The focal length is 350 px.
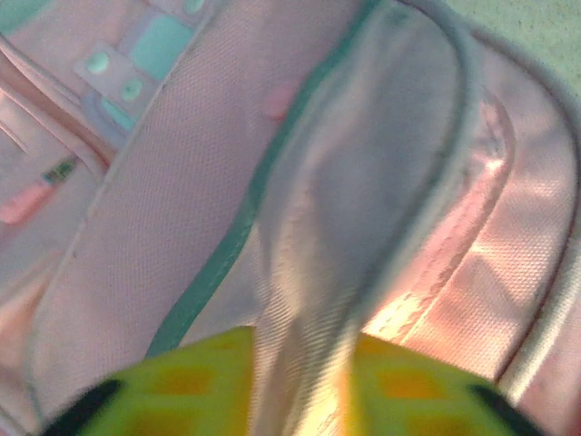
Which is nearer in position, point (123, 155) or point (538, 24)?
point (123, 155)

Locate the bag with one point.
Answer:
(300,300)

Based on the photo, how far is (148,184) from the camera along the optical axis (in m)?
0.204

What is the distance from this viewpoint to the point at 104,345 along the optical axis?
179mm

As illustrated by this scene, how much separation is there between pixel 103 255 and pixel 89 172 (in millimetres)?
53

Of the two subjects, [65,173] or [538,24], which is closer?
[65,173]

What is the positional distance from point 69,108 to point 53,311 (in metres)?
0.119

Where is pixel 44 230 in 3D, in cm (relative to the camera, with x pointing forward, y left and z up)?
(19.6, 13.8, -0.7)

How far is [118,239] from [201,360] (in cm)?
14.6

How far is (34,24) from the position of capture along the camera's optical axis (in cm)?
22.1

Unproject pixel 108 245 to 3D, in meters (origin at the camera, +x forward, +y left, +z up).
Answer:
(0.194, 0.101, -0.016)

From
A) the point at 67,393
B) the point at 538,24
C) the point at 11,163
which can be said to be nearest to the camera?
the point at 67,393

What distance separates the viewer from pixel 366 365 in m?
0.070

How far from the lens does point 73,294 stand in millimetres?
186

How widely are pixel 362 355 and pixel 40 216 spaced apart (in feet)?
0.663

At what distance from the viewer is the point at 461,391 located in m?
0.061

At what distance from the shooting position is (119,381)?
0.064 metres

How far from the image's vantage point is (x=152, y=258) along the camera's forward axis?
19.3cm
